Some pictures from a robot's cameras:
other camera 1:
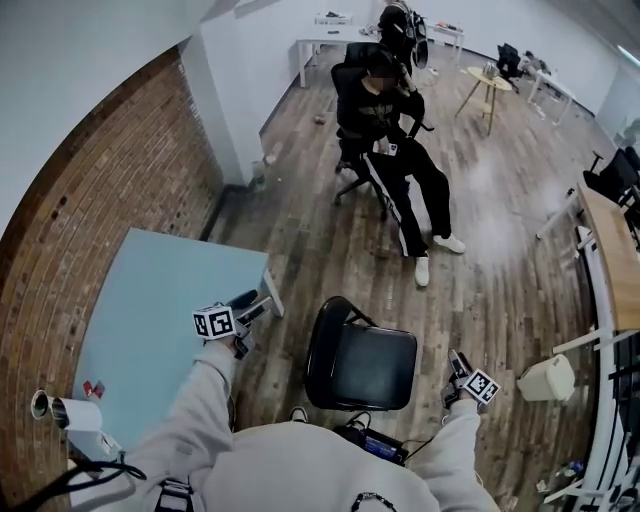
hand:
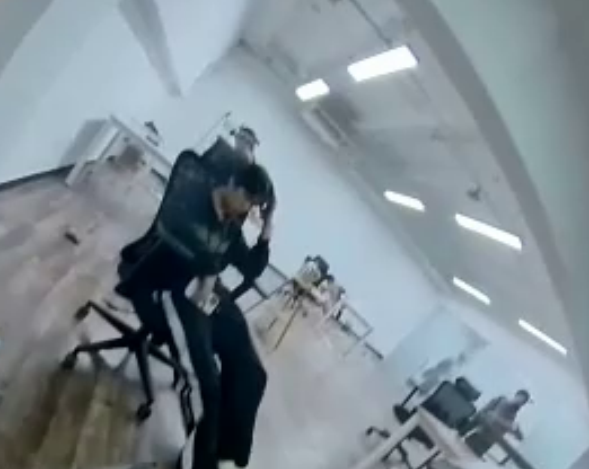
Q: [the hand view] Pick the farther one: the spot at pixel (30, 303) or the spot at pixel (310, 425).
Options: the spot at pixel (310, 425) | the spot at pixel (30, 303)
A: the spot at pixel (310, 425)
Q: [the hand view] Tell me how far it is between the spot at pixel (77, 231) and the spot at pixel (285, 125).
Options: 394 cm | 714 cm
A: 394 cm
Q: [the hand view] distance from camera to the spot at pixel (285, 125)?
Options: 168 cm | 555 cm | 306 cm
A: 555 cm
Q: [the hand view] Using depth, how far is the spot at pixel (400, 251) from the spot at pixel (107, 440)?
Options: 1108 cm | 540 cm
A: 540 cm
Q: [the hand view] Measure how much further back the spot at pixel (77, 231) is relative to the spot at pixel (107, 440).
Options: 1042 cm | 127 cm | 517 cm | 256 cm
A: 127 cm
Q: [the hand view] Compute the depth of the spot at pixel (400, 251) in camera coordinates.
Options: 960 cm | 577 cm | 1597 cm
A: 577 cm
